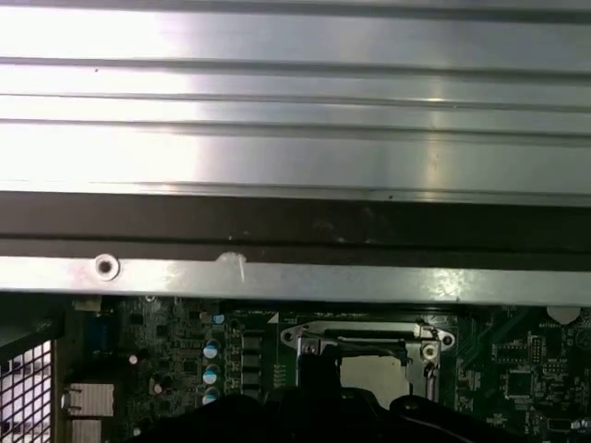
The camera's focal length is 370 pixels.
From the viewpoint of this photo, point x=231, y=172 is 24 cm away.
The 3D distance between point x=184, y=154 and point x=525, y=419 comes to 27 cm.
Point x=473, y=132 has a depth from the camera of 24 cm.
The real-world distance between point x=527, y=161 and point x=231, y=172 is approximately 19 cm.
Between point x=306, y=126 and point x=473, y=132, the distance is 11 cm.
